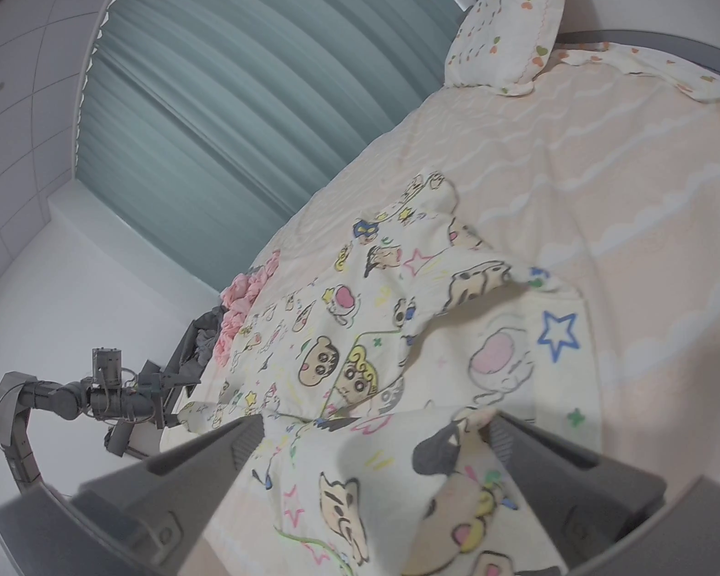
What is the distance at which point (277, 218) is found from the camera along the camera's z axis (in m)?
1.809

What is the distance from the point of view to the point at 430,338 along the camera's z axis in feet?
0.491

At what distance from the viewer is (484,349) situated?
12.6 centimetres

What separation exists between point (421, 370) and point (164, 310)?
118.31 inches

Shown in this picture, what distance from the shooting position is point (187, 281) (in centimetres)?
243.4

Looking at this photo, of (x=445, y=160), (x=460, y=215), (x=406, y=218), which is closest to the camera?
(x=460, y=215)

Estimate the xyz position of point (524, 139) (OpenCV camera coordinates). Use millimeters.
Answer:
(199, -183, 226)

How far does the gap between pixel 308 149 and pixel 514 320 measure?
1.627 meters

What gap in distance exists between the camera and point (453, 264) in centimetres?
15.9

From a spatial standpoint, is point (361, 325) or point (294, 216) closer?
point (361, 325)

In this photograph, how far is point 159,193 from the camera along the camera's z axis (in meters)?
1.716

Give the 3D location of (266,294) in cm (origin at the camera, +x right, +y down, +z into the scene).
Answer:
(-27.5, 1.9, 66.8)

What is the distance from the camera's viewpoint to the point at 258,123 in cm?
129.3

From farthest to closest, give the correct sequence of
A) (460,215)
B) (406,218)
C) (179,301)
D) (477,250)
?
1. (179,301)
2. (406,218)
3. (460,215)
4. (477,250)

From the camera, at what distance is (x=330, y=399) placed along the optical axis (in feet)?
0.607

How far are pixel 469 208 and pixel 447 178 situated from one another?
9.6 cm

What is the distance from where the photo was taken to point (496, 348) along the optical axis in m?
0.121

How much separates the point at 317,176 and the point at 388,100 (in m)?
0.664

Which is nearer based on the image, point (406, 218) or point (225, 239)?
point (406, 218)

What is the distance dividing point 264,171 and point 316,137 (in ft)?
1.525

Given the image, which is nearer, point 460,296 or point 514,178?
point 460,296

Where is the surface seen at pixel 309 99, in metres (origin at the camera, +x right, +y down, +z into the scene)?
(-0.303, -1.111, 1.173)

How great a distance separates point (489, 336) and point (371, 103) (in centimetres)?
149.6
